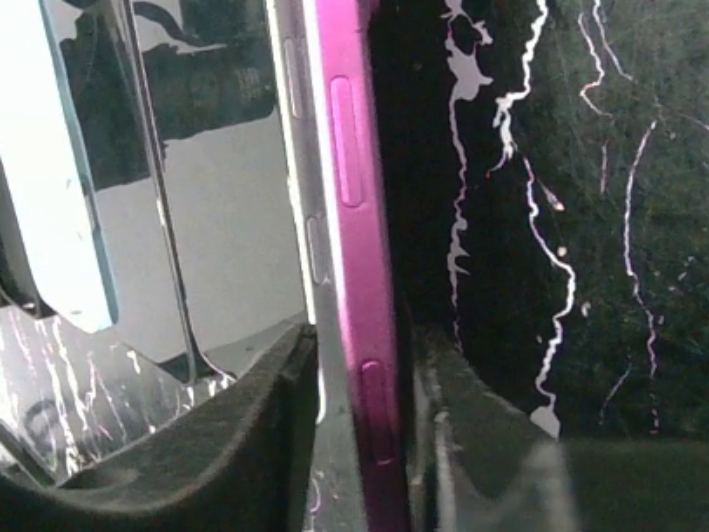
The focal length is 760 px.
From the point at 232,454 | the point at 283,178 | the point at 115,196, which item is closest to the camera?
the point at 232,454

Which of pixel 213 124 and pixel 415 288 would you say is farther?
pixel 213 124

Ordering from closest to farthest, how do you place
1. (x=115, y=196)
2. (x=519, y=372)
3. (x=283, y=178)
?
(x=519, y=372)
(x=283, y=178)
(x=115, y=196)

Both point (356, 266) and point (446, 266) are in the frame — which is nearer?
point (356, 266)

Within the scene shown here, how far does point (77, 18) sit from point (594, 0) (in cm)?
19.2

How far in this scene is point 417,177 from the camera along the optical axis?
0.157 metres

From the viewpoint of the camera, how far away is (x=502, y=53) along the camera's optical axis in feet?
0.430

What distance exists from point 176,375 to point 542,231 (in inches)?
6.72

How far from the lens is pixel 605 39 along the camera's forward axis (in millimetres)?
115

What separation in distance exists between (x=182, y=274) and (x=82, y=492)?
0.586 ft

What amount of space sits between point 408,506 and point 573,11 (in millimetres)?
87

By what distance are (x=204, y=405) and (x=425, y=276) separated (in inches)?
2.94

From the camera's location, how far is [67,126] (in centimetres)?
28.6

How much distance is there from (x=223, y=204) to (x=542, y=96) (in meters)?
0.109

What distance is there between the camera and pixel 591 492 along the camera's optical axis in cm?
4.0

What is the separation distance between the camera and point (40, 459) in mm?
517

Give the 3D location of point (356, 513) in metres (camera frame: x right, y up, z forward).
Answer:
(0.001, -0.069, 0.214)

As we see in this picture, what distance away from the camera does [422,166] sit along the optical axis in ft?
0.508

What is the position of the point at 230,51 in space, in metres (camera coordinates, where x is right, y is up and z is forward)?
(-0.030, 0.053, 0.188)

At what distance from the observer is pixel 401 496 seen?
0.428ft

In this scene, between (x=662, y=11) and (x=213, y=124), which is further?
(x=213, y=124)

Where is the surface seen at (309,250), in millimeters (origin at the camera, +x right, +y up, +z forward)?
(-11, 4, 185)

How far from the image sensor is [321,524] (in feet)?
0.759
